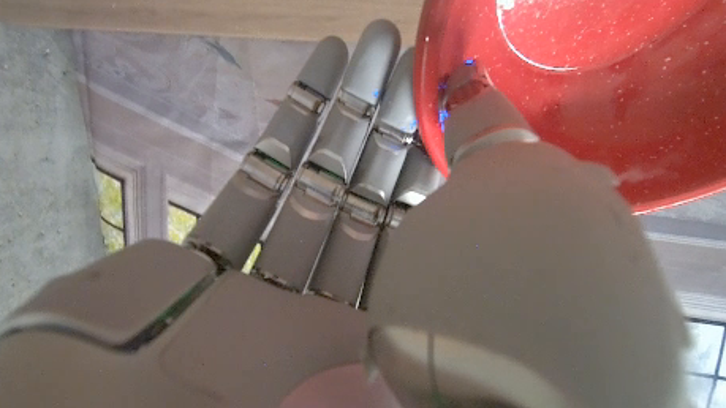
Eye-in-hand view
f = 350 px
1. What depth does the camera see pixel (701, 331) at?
473 millimetres
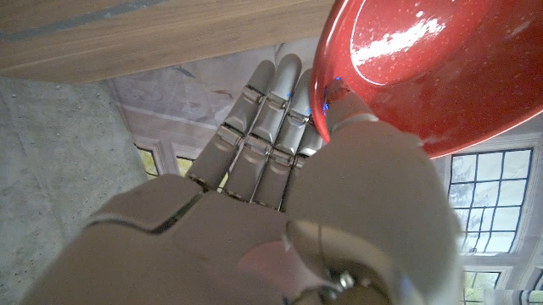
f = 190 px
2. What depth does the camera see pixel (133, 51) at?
379 millimetres
